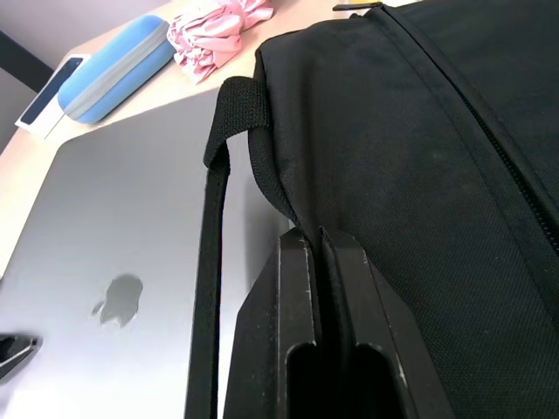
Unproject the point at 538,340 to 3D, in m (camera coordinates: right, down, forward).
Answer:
(0.069, 0.034, 0.089)

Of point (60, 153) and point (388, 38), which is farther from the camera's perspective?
point (60, 153)

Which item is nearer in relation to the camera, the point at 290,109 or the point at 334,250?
the point at 334,250

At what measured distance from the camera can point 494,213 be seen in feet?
0.373

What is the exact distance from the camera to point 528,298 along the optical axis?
0.313 ft

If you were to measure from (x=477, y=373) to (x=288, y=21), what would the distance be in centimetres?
38.3

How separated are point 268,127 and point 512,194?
88 mm

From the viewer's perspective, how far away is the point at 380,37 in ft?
0.654

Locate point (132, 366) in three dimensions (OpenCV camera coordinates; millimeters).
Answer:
(-70, 75, 163)

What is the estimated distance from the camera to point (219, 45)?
0.383 meters

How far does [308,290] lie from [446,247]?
0.206ft

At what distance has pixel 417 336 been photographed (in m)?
0.062

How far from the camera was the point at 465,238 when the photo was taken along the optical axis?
11.0cm

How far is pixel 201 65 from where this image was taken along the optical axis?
39.5 cm

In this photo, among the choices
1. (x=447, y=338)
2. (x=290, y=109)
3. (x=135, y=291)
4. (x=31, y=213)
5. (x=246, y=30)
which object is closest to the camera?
(x=447, y=338)

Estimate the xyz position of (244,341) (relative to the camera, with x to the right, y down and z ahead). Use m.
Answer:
(-0.006, 0.023, 0.061)

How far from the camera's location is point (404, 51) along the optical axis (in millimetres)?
186

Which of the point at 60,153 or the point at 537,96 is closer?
the point at 537,96

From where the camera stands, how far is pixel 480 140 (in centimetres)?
13.5

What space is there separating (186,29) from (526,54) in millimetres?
330

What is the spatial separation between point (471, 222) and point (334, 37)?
5.55 inches

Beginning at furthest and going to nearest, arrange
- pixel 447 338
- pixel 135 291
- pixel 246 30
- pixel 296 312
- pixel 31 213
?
pixel 246 30 → pixel 31 213 → pixel 135 291 → pixel 447 338 → pixel 296 312

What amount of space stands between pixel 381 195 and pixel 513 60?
10.7 cm
